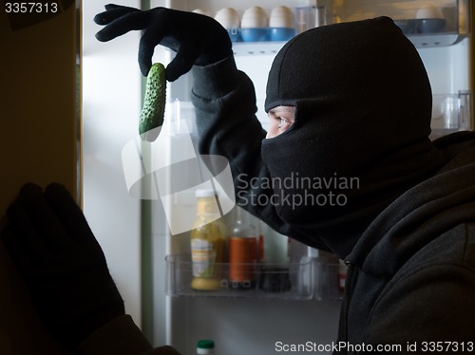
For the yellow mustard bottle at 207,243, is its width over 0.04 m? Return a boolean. True
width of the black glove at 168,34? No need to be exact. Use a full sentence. In reality, the black glove at 168,34 is 0.1 m wide.
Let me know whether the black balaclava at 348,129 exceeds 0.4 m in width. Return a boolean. False
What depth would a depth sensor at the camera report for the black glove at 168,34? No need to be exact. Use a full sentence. Looking through the camera, the black glove at 168,34 is about 1.3 m away.
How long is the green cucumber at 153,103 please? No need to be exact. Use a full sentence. A ruler laid along the green cucumber at 153,103 would read about 0.1 m.
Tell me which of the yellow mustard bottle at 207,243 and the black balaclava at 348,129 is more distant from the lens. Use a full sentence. Checking the yellow mustard bottle at 207,243 against the black balaclava at 348,129, the farther from the camera turns out to be the yellow mustard bottle.
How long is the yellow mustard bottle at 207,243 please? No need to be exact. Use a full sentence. In the real world, the longest dimension of the yellow mustard bottle at 207,243 is about 0.2 m.
